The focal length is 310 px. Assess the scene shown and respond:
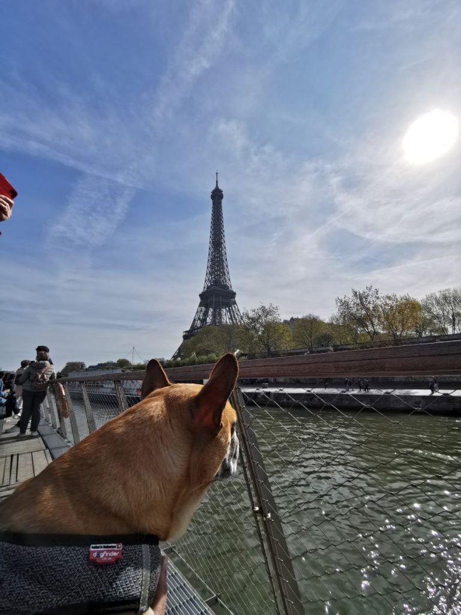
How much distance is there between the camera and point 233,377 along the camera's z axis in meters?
1.31

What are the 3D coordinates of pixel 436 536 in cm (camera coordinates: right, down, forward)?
(400, 444, 595)

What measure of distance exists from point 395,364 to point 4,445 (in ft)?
24.1

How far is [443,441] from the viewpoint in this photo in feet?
38.6

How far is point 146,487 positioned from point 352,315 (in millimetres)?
44875

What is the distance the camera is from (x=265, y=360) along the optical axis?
209 centimetres

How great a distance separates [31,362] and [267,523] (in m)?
7.01

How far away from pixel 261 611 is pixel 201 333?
5584cm

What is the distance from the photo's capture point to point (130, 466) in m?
1.26

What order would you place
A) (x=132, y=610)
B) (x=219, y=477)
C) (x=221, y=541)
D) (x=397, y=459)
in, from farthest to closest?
(x=397, y=459) > (x=221, y=541) > (x=219, y=477) > (x=132, y=610)

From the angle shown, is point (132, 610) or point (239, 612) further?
point (239, 612)

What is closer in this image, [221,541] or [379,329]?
[221,541]

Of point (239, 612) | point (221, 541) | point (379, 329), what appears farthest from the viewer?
point (379, 329)

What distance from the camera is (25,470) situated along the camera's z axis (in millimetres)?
4434

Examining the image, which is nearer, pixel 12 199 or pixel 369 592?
pixel 12 199

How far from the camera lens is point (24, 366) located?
988 cm

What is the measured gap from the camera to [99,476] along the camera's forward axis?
4.07 ft

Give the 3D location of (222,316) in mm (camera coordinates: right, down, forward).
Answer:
(-1708, 1835, 64750)

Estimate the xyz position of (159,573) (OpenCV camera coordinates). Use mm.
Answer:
(-287, 1071, 1238)

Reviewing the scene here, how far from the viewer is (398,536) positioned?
19.6 feet

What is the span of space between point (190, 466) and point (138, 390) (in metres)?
2.44

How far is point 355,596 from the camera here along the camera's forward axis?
174 inches

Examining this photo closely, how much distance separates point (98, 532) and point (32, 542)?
21 cm
